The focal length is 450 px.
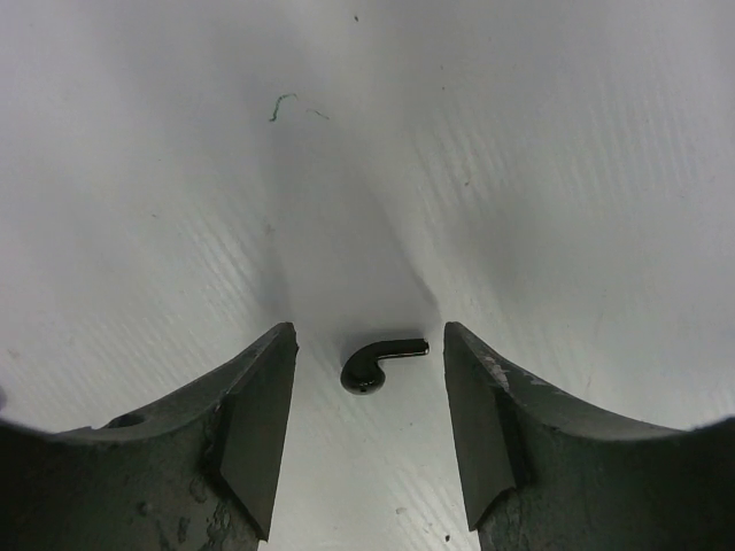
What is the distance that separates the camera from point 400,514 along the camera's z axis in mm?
182

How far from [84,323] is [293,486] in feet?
0.319

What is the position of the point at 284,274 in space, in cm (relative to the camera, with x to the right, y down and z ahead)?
(-3.0, 0.0, 15.0)

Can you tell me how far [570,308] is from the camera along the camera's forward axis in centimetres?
15.9

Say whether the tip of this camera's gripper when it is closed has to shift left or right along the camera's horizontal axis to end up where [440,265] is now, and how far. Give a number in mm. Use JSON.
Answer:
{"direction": "right", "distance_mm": 25}

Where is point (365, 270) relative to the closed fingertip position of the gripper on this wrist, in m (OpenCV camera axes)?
(-0.001, -0.021, 0.002)

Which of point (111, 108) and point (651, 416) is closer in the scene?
point (111, 108)

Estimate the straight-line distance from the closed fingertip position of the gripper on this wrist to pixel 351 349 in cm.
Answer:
1.4

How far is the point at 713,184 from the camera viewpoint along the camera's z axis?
14.9 cm

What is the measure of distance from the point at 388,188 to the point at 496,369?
68mm

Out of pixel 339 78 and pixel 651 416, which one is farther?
pixel 651 416

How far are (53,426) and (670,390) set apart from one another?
0.232m

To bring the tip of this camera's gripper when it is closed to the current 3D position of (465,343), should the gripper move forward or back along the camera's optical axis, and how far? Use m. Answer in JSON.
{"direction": "back", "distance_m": 0.031}

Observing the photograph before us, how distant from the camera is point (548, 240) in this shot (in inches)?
5.97

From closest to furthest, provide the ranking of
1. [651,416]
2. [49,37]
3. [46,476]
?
1. [46,476]
2. [49,37]
3. [651,416]

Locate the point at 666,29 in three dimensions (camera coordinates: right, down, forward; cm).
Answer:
(8.9, -7.4, 13.4)

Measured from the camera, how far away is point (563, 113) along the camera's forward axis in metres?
0.140

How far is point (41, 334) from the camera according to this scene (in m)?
0.151

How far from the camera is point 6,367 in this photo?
154 mm

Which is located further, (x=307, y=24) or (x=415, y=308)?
(x=415, y=308)

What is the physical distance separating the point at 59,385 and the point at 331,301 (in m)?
0.101

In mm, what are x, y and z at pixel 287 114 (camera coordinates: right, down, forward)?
(-26, -49, 135)

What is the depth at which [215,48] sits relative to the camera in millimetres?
129

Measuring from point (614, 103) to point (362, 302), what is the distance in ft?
0.338

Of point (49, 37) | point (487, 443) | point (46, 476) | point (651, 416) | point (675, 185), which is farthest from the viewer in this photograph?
point (651, 416)

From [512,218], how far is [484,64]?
0.049 metres

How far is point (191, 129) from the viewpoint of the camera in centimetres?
13.5
